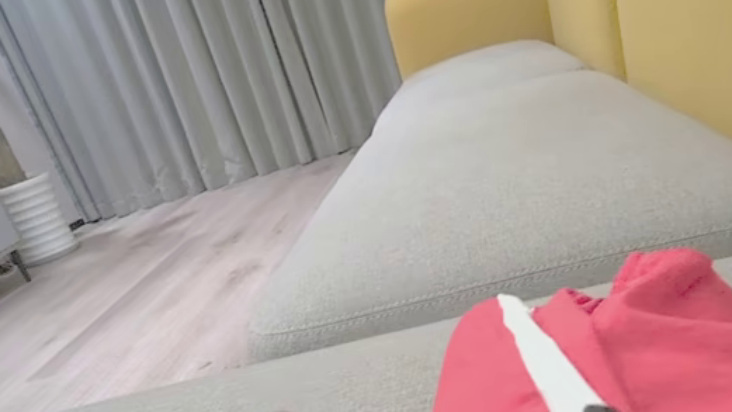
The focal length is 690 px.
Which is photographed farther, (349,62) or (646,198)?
(349,62)

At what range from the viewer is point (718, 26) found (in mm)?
885

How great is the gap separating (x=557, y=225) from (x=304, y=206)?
7.271 ft

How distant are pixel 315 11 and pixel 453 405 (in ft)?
11.830

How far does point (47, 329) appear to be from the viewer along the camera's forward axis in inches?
88.55

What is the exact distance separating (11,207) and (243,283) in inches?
66.50

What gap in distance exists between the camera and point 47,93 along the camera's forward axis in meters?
3.958

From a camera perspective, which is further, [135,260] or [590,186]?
[135,260]

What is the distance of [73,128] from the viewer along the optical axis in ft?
13.087

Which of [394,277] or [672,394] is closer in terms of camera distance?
[672,394]

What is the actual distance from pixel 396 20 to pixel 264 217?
0.903 metres

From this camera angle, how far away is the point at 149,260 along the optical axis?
8.996ft

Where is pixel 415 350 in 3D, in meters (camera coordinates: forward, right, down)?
(0.401, 0.029, 0.084)

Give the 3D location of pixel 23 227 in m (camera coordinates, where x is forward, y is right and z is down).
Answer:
(3.277, -1.515, 0.109)

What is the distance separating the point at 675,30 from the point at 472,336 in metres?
0.949

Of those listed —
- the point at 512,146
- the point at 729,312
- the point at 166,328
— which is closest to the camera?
the point at 729,312

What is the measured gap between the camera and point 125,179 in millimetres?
4027

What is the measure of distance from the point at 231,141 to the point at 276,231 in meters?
1.446

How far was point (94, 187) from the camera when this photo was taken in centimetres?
405.9

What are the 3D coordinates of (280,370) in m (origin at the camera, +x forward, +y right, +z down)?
(0.445, -0.056, 0.105)

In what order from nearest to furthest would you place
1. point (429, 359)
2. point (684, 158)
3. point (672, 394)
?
1. point (672, 394)
2. point (429, 359)
3. point (684, 158)

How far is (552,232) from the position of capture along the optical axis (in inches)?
24.55

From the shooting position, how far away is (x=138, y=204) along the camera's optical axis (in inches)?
159.94
